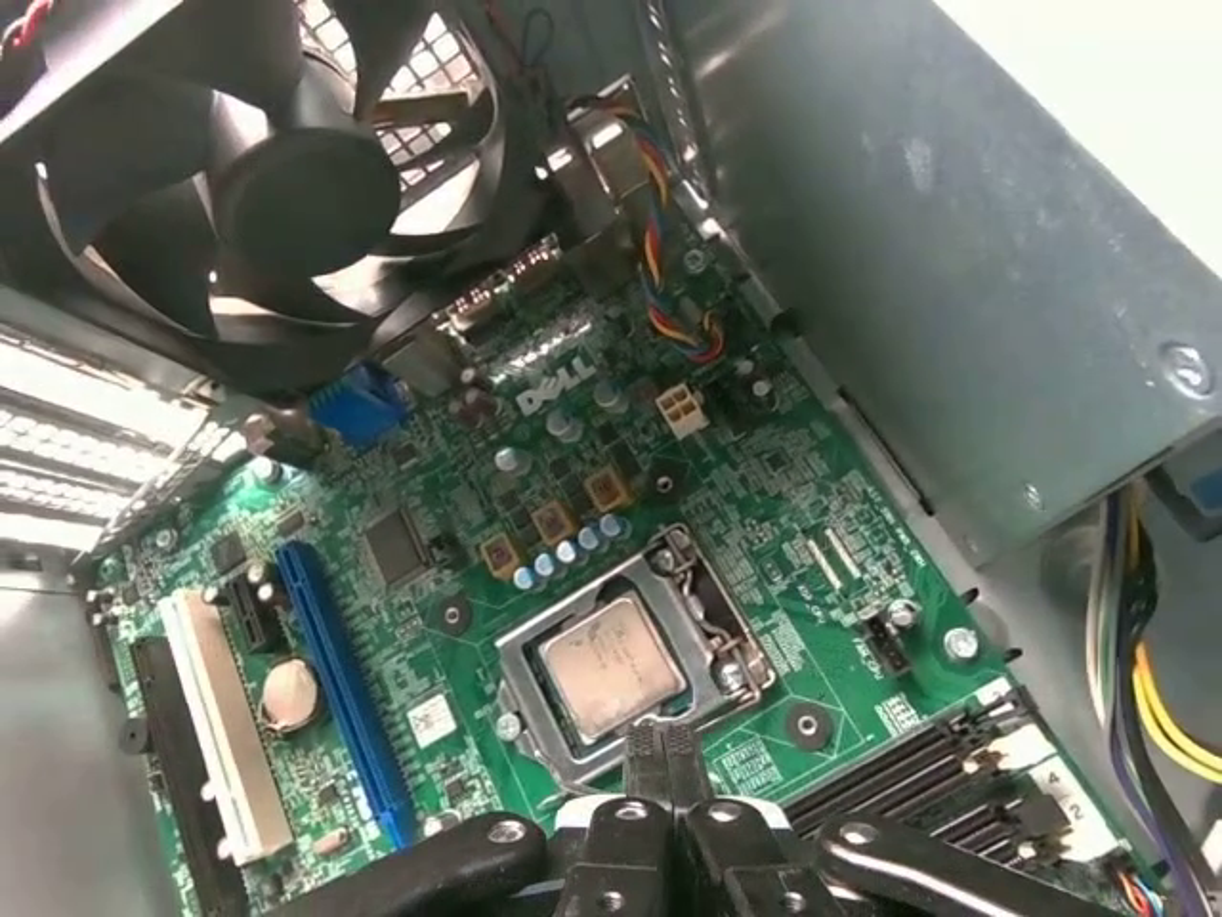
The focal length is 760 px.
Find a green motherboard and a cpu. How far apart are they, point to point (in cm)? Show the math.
Green motherboard: at (478, 554), depth ≈ 23.0 cm
Cpu: at (613, 665), depth ≈ 20.5 cm
Offset in the image plane ≈ 4.9 cm
Depth offset = 23.0 - 20.5 = 2.5 cm
Distance = sqrt(offset in the image plane^2 + depth offset^2) = sqrt(4.9^2 + 2.5^2) = 5.5 cm
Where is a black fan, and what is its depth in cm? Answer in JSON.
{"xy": [289, 172], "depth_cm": 14.2}
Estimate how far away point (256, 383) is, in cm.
18.3
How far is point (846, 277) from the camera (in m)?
0.157
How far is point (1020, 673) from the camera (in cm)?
19.0
